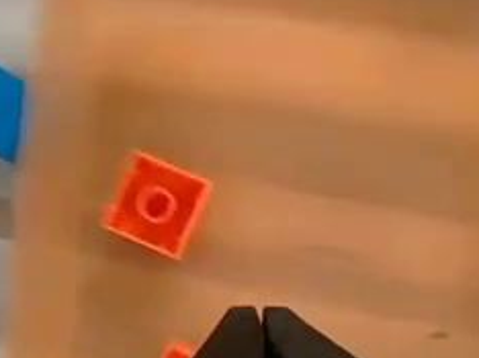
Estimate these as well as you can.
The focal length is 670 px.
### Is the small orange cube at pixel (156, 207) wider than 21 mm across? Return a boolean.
true

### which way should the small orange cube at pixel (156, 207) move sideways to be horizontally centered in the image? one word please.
right

